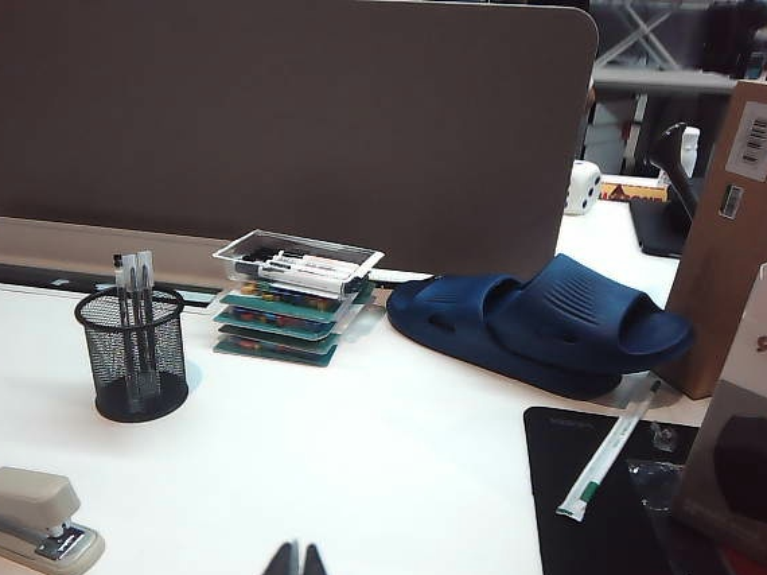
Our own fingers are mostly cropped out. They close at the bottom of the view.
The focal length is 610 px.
Q: I need to center on the stapler at (12,512). Shift left or right?
A: left
Q: Would the gripper still be short of the stapler at (12,512) after advancing 48 cm in the direction it points? True or false?
A: False
